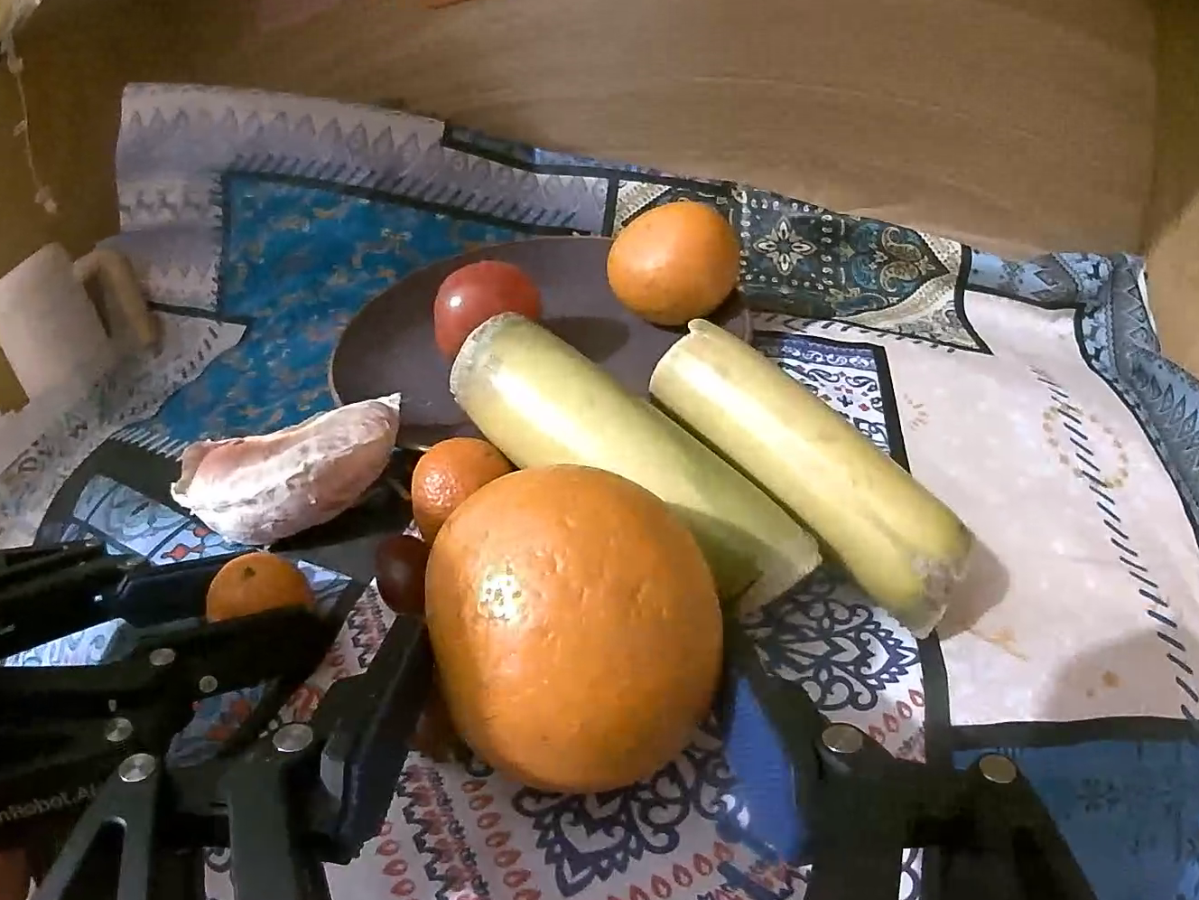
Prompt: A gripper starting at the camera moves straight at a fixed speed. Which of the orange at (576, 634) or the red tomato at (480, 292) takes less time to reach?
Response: the orange

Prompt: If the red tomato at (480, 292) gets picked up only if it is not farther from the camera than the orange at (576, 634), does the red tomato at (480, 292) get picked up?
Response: no

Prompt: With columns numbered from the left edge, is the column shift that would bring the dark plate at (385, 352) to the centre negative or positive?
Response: positive

